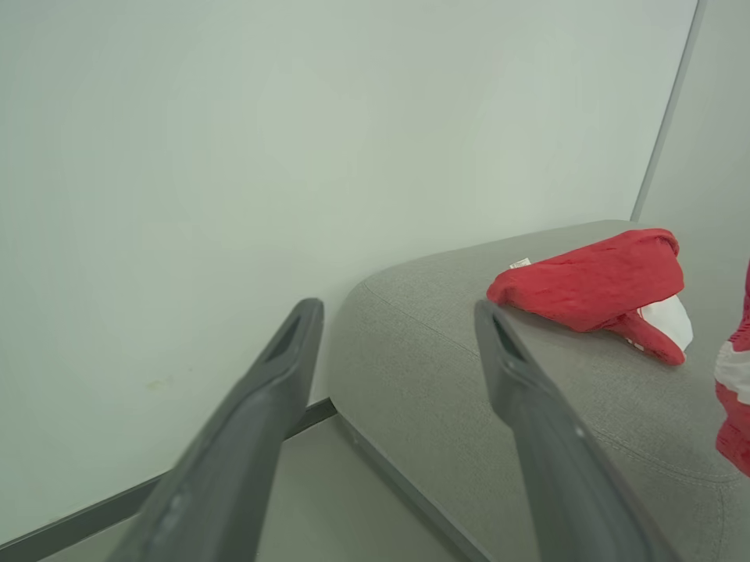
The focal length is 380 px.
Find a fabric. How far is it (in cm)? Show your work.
Position in the image: (588, 287)
Edge pixels: (583, 331), (617, 235)
Size in pixels = √((617 - 583)² + (331 - 235)²) = 102 px
Actual size ≈ 11.9 cm
Depth = focal length × actual size / size in pixels = 380 × 11.9 / 102 = 44.3 cm
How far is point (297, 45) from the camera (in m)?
0.46
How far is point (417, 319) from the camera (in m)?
0.52
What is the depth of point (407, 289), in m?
0.56
